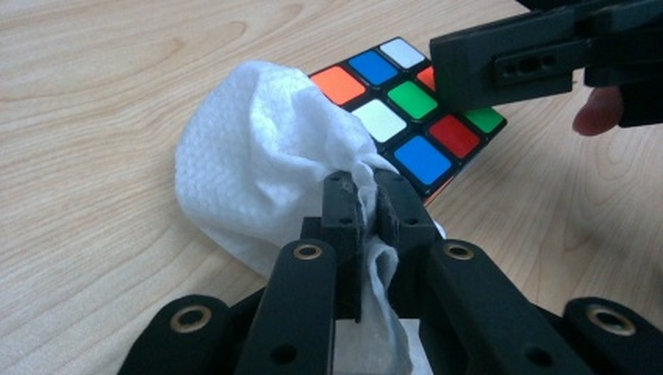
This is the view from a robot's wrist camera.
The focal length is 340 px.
[request] Depth to the spot at (74,21), please. [mm] Digits only.
[reply] 176
[request] What is the direct line distance between the spot at (283,152) and the spot at (113,232) in mm? Digits only.
[reply] 78
[request] How far are the spot at (498,64) and the spot at (74,21) from each other in mm? Digits only.
[reply] 205
[request] How far is the spot at (113,232) from me, looking through this camera in mm? Digits only.
[reply] 124
[request] Camera-to-spot at (243,124) range in mm? Digits only.
[reply] 97
[request] What's the depth of the spot at (498,64) in this frame in mm? Digits only.
[reply] 100
[request] Please identify which of the spot at (415,305) and the spot at (207,164) is nearest the camera.
[reply] spot at (415,305)
